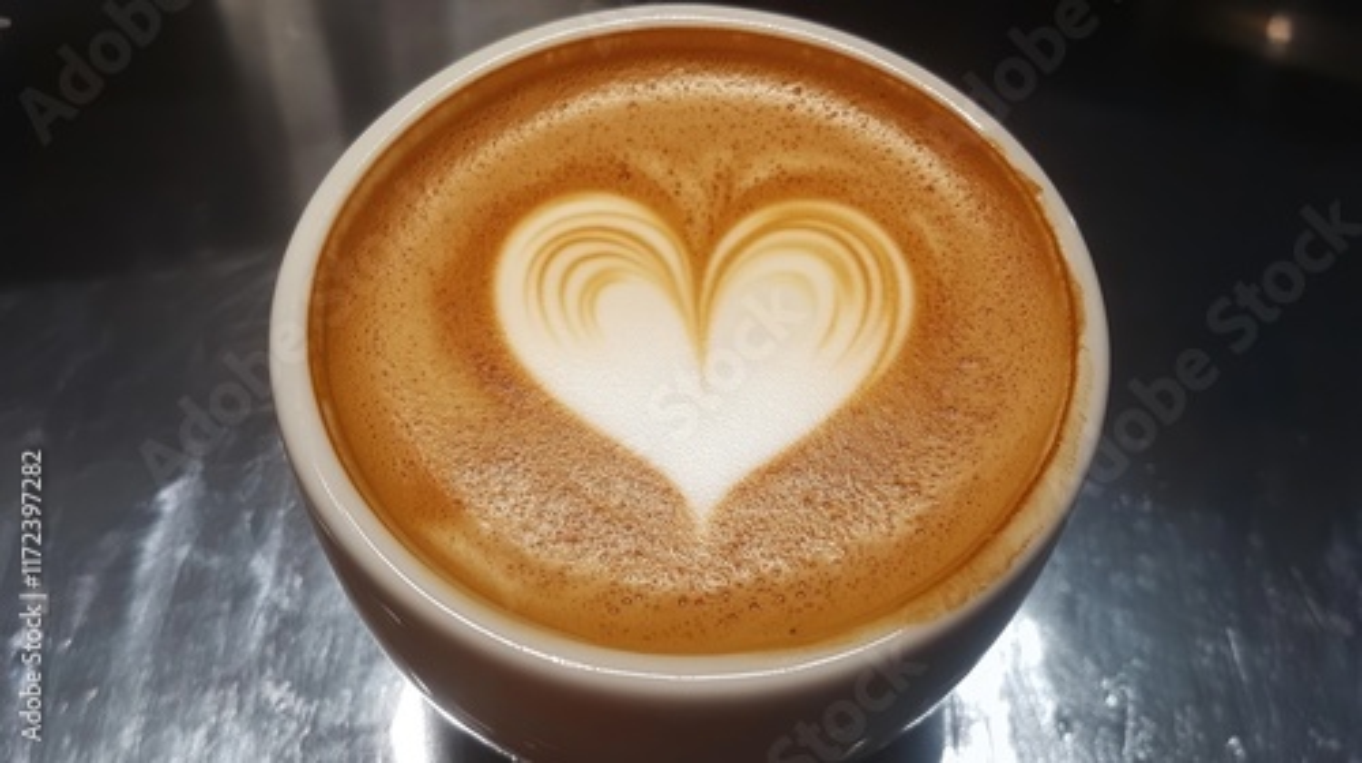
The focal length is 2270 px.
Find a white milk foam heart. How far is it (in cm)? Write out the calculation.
Position in the image: (704, 325)
Edge pixels: (502, 320), (905, 336)
Span in the image = √((905 - 502)² + (336 - 320)²) = 403 px
Real span ≈ 4.6 cm
Depth = focal length · real span / span in the image = 2270 · 4.6 / 403 = 25.9 cm
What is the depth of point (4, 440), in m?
0.33
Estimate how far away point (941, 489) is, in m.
0.24
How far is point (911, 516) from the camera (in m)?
0.24
